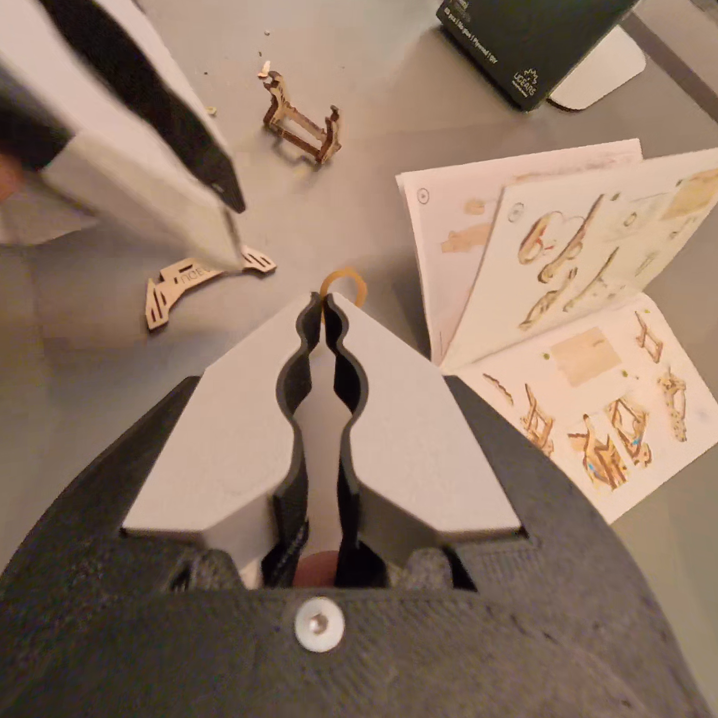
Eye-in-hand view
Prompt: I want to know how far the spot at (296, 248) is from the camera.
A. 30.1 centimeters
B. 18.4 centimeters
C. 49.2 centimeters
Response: B.

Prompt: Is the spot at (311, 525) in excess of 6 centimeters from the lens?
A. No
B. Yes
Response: B.

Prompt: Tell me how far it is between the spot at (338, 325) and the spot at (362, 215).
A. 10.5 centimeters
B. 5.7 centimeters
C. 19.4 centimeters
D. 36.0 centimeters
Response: A.

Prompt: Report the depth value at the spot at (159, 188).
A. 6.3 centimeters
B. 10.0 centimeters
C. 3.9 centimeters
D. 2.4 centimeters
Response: B.

